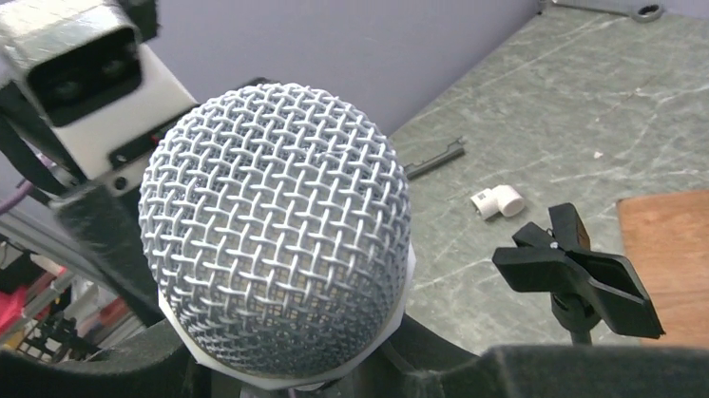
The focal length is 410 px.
[request] How wide does the microphone measure?
[reply] ~4.7 cm.
[request] quick check: the microphone or the wooden board closer to cam?
[reply] The microphone.
